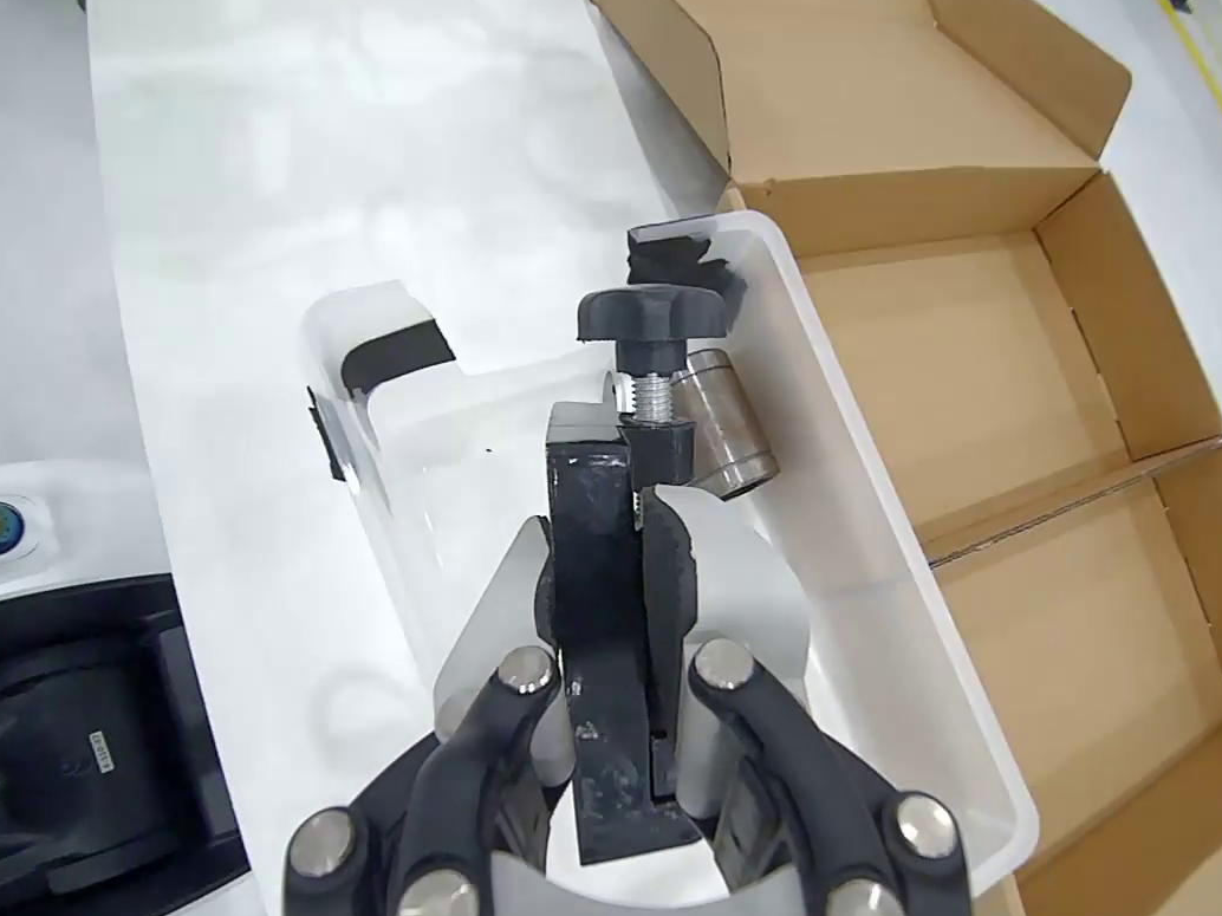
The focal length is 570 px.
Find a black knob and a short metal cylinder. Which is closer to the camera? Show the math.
Black knob: at (652, 313), depth ≈ 12.3 cm
Short metal cylinder: at (729, 437), depth ≈ 27.2 cm
Depths: 12.3 < 27.2
Answer: black knob
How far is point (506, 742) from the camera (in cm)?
7.9
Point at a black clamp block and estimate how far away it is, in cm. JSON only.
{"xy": [605, 640], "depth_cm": 12.1}
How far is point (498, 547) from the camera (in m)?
0.29
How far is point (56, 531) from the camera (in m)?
0.47
